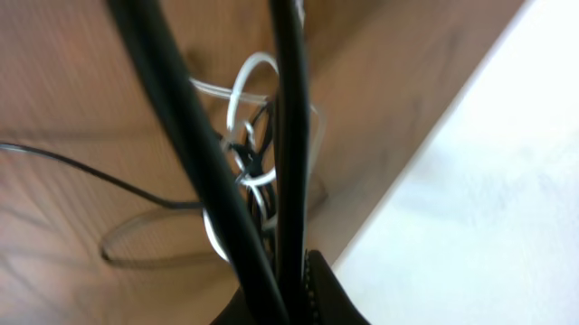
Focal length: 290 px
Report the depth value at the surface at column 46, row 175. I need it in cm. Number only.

23.3

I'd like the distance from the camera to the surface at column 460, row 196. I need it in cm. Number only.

48.5

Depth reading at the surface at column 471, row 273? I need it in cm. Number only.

50.7

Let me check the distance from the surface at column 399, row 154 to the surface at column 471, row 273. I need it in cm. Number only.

24.3

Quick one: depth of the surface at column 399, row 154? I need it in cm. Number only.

51.4

